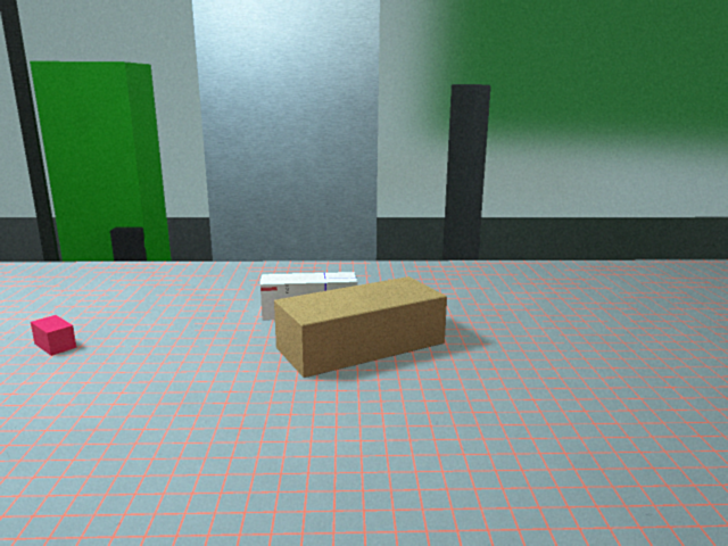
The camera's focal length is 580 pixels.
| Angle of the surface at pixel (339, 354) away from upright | 0° |
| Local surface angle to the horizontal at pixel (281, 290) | 90° |
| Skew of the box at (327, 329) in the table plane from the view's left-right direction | 29° |
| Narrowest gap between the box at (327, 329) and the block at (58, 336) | 7.0 inches |
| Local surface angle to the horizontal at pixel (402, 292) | 0° |
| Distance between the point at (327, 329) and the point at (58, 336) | 9.4 inches |
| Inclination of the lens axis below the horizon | 18° |
